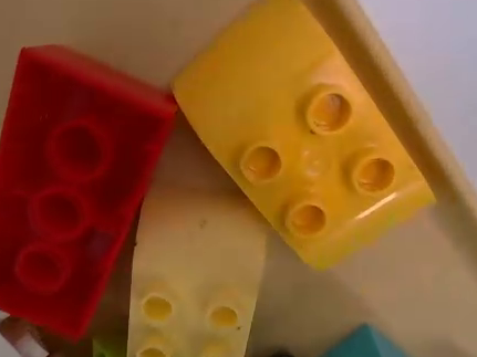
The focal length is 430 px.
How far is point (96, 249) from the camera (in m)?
0.105
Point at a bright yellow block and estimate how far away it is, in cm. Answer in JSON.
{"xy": [284, 87], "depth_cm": 8.6}
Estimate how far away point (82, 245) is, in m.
0.106
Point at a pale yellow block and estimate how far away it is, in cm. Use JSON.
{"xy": [197, 243], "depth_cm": 10.8}
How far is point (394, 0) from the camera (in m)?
0.096
